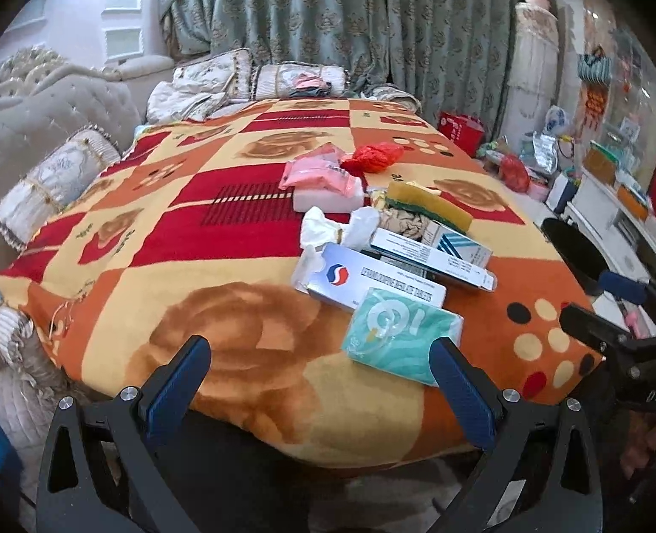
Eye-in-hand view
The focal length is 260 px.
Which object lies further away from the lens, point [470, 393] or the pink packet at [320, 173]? the pink packet at [320, 173]
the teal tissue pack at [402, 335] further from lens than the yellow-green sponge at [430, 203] no
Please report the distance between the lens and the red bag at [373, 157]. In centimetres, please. 40.0 centimeters
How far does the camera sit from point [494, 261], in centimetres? 27.5 centimeters
